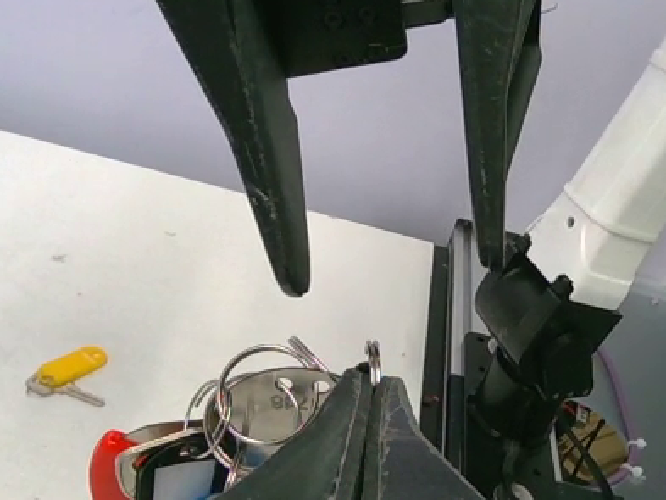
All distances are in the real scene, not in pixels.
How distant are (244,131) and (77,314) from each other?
16.24 inches

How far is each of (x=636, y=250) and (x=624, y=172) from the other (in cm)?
5.1

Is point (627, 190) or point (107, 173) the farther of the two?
point (107, 173)

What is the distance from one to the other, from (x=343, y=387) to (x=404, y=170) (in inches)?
24.64

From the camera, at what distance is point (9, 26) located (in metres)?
0.729

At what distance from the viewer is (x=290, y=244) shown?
165 millimetres

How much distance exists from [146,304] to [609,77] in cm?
48.5

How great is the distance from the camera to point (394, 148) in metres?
0.730

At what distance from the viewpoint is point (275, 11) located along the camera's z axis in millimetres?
188

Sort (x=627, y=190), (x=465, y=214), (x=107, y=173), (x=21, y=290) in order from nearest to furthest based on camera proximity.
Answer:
(x=627, y=190) < (x=21, y=290) < (x=107, y=173) < (x=465, y=214)

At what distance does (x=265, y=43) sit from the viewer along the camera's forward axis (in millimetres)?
172

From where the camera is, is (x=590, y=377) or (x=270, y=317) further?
(x=270, y=317)

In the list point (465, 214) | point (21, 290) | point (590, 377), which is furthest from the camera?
point (465, 214)

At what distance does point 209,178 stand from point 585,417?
480mm

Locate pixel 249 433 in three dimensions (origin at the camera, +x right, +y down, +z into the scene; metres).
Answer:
(-0.019, 0.043, 0.156)

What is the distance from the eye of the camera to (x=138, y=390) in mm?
471

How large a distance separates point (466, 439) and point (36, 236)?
400 mm

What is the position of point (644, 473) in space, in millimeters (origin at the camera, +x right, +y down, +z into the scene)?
(247, 176, 492)

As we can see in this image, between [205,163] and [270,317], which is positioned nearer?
[270,317]

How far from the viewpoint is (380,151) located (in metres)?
0.735

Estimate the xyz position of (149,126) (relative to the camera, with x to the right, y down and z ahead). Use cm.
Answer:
(-19.6, -13.2, 75.8)

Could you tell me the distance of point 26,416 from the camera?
0.436 meters

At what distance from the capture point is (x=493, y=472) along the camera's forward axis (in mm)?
454
